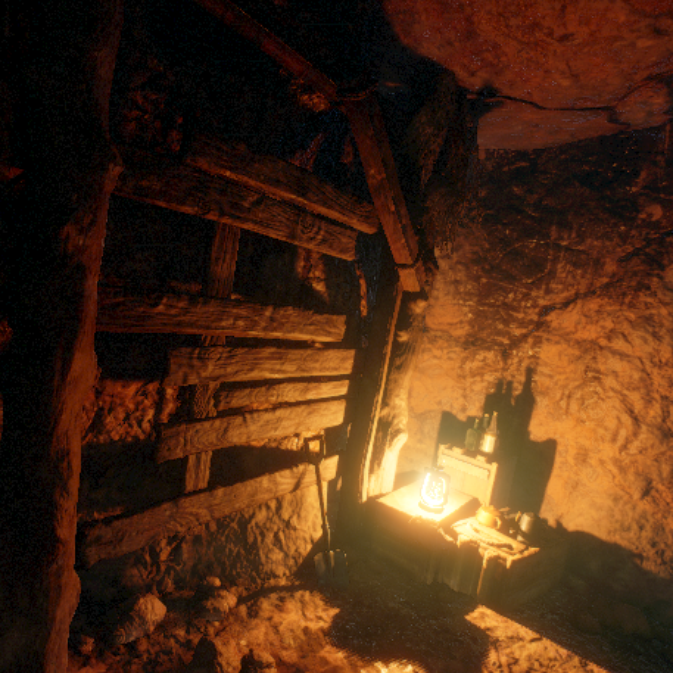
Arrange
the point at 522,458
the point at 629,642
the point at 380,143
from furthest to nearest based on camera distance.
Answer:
the point at 522,458 > the point at 629,642 > the point at 380,143

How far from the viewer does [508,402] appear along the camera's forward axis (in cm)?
595

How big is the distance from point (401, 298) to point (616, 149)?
2.78 m

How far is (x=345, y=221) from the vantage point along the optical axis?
3977 mm

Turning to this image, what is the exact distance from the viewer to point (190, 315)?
279 cm

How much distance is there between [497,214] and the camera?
6.03m

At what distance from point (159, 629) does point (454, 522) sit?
9.09 feet

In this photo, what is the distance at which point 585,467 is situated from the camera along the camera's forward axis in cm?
520

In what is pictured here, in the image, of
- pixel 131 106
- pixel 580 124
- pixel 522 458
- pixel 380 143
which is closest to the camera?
pixel 131 106

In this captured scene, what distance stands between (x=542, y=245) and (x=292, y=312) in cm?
361

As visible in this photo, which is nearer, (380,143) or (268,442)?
(380,143)

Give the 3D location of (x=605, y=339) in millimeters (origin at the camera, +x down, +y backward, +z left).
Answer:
(52, -5138, -2729)

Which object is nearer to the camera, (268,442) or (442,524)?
(268,442)

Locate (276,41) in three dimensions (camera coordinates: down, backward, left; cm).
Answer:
(-168, -279, 36)

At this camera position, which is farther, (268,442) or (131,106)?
(268,442)

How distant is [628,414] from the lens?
4.94 metres

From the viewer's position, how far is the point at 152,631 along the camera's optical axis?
10.2 feet

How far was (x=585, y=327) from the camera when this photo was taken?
5.35 m

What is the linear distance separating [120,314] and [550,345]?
191 inches

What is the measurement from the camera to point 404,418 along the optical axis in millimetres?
4815

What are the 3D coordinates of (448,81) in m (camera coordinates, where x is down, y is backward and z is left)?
(-2.13, -4.22, -0.92)

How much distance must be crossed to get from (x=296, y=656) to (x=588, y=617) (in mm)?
2545

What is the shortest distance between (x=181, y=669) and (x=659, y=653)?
376 centimetres
